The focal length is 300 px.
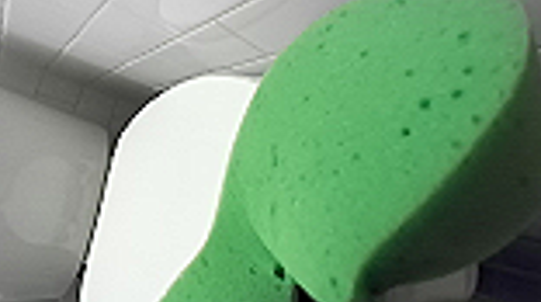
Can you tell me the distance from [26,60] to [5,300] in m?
0.45

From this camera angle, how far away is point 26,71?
2.048 ft

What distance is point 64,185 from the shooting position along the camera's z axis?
527 millimetres

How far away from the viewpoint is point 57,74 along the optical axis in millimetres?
650

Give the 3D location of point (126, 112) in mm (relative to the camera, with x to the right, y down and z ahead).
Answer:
(-364, -96, 759)

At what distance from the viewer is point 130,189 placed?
0.41 m

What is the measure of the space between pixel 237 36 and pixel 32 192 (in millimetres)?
445

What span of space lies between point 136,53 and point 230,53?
15.9cm

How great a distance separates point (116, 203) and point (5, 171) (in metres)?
0.20

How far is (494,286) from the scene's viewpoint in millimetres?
469

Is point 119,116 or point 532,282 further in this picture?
point 119,116

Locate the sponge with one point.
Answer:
[372, 154]

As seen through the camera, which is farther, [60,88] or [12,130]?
[60,88]

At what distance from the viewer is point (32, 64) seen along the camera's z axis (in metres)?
0.60

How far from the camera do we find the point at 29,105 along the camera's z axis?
52.0 cm

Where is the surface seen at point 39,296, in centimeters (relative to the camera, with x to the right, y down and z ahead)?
(-42.6, 27.0, 54.5)

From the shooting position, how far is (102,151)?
1.923 feet

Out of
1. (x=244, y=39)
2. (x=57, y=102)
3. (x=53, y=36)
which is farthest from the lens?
(x=57, y=102)
